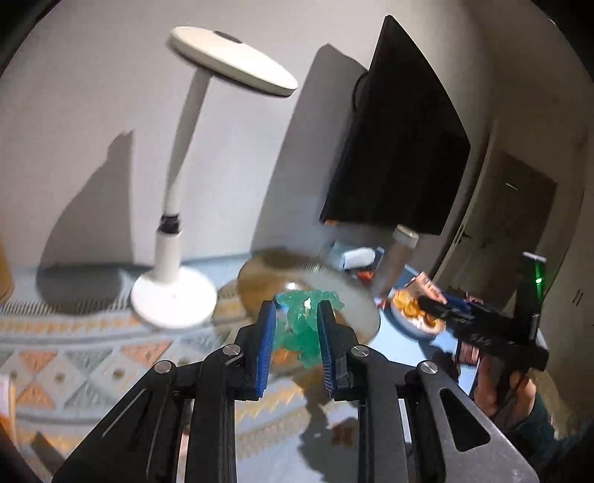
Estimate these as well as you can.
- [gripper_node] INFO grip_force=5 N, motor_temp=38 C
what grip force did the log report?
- 5 N
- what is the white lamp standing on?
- It's standing on the table with the patterned cloth.
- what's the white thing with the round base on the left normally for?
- It's a desk lamp, used to light up a work surface.
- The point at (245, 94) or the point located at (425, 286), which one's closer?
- The point located at (425, 286).
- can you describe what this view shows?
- A black gripper with blue-lined fingers is at a small green object over a patterned tabletop with a white lamp, a round tray and clutter, while a dark screen is behind and a hand holds another black device at right.
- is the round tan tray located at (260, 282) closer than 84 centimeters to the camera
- Yes.
